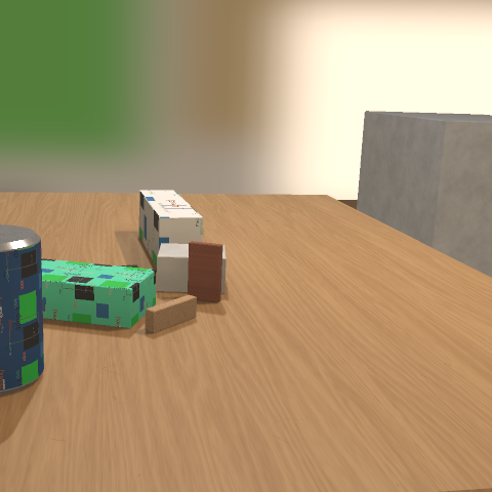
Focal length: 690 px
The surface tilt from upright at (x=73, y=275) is 90 deg.
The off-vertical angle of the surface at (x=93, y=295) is 0 deg.
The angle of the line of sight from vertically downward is 77 deg.
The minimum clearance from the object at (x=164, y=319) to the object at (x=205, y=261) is 0.048 m.
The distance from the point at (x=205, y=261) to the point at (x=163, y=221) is 0.119 m.
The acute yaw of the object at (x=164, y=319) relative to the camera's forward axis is 35 deg.
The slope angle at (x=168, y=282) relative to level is 90 deg.
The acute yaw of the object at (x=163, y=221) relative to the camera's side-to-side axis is 75 deg.
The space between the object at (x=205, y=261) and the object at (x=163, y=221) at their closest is 0.098 m.
